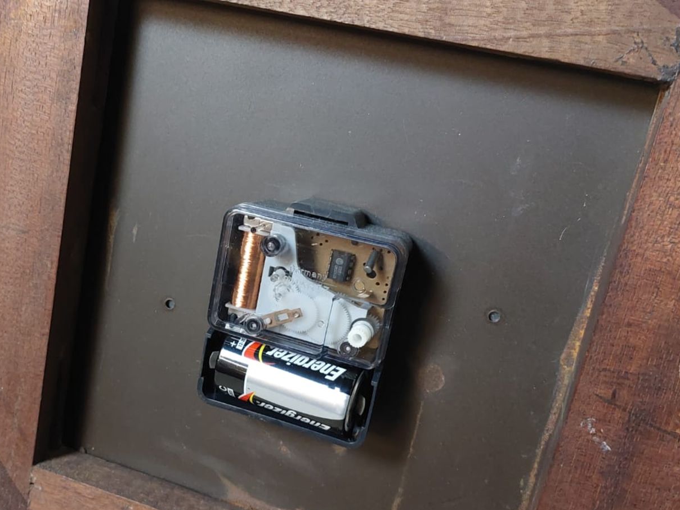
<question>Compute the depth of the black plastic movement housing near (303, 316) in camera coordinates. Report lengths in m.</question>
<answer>0.338 m.</answer>
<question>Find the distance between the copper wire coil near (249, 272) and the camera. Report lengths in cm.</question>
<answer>34.1 cm.</answer>
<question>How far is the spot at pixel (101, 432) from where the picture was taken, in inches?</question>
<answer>15.2 in.</answer>
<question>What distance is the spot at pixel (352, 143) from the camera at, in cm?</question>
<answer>33.6 cm.</answer>
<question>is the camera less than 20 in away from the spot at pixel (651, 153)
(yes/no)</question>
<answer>Yes.</answer>
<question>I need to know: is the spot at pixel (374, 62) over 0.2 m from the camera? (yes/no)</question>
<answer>Yes.</answer>
